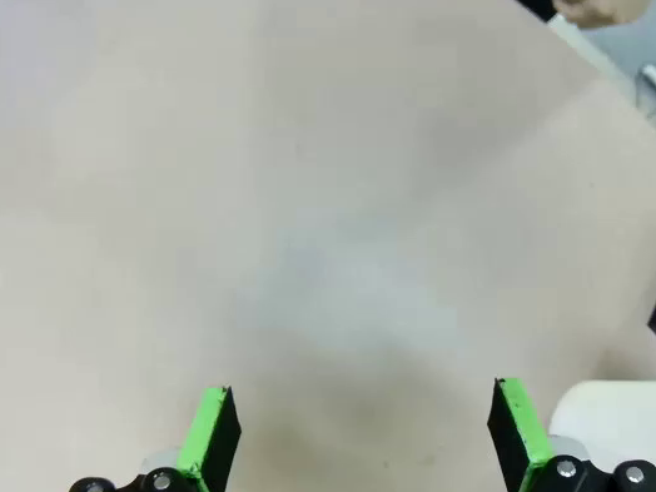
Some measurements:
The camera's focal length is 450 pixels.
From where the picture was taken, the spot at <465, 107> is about 0.278 m away.
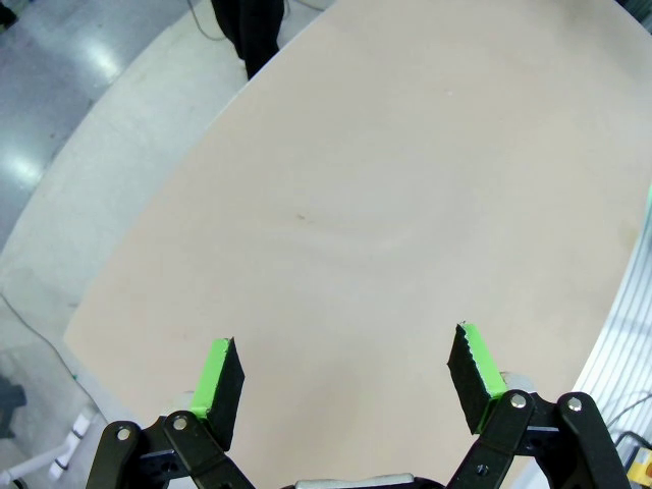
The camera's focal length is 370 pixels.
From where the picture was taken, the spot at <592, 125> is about 0.466 m away.
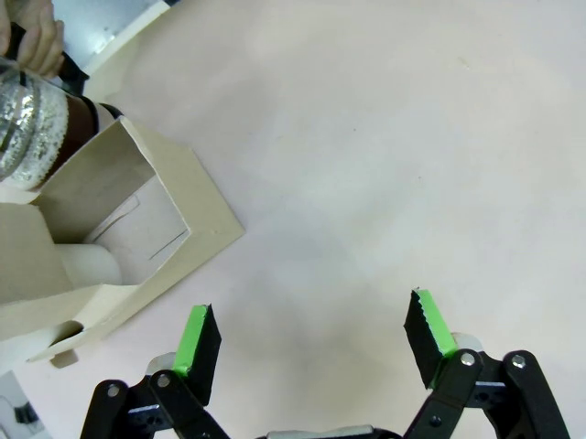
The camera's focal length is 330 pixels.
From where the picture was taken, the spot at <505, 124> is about 0.221 m away.
